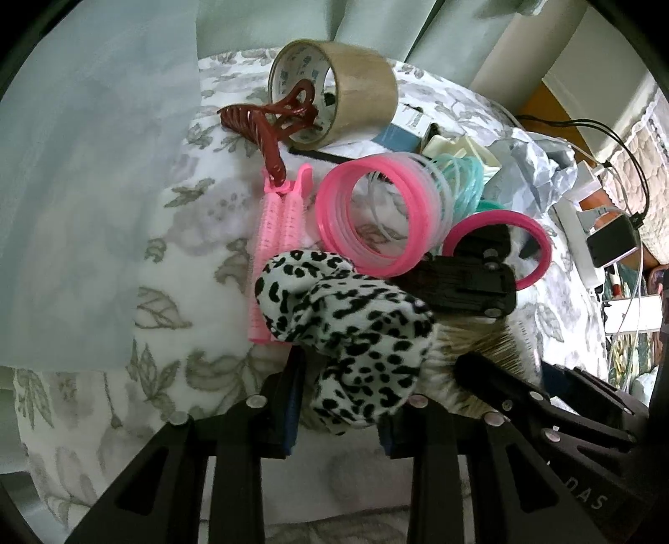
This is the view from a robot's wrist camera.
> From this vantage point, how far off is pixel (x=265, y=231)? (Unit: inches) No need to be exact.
5 in.
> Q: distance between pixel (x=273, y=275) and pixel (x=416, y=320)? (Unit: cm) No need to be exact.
6 cm.
